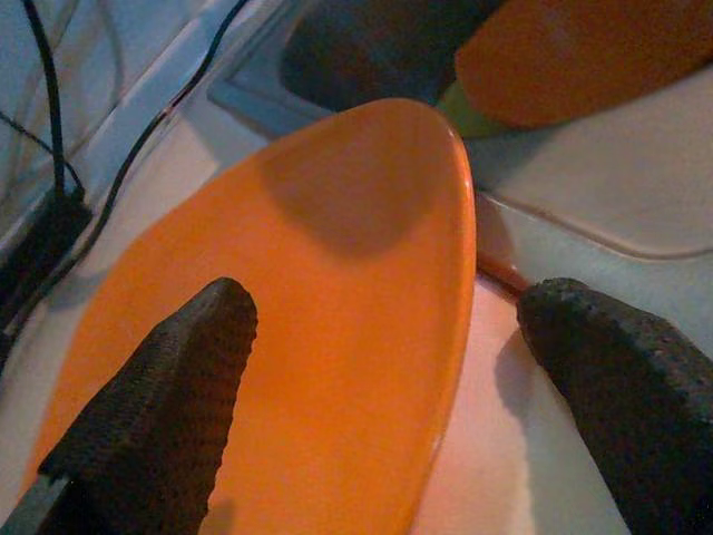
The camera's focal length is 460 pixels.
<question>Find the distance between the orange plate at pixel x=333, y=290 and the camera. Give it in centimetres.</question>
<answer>14.5 cm, roughly.</answer>
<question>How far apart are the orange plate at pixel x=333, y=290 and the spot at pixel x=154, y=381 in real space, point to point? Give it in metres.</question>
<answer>My estimate is 0.083 m.</answer>
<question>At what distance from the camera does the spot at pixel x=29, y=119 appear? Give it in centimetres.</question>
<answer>About 38.1 cm from the camera.</answer>
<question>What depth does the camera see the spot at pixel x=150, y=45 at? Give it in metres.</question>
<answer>Roughly 0.406 m from the viewpoint.</answer>
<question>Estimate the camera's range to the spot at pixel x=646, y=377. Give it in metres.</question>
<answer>The spot at pixel x=646, y=377 sits about 0.063 m away.</answer>
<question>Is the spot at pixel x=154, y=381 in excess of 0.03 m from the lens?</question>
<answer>Yes.</answer>
